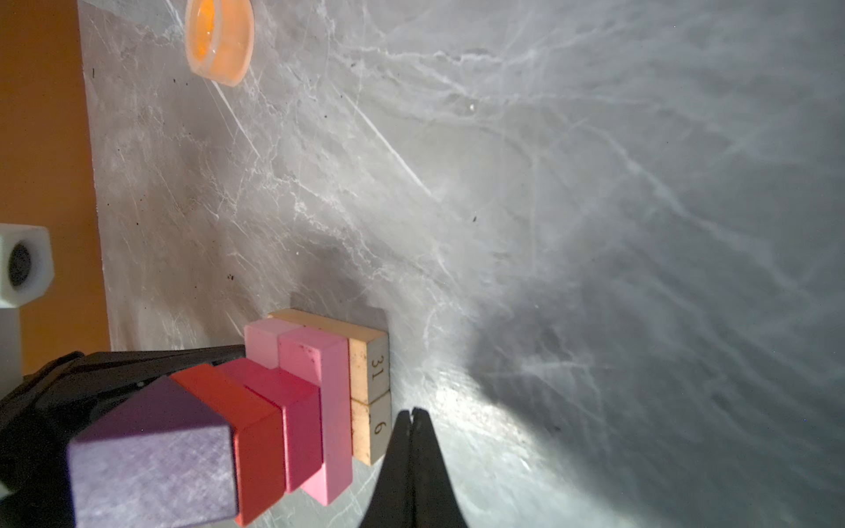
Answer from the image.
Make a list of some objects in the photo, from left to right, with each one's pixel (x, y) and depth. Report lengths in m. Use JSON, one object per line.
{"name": "orange plastic cap", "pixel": [219, 34], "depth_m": 0.164}
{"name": "wooden number block", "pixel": [256, 424], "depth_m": 0.094}
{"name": "pink block", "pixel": [298, 399], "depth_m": 0.106}
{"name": "pink block", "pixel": [320, 358], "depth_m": 0.112}
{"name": "wooden number block", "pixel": [369, 348], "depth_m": 0.120}
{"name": "wooden number block", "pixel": [372, 423], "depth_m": 0.122}

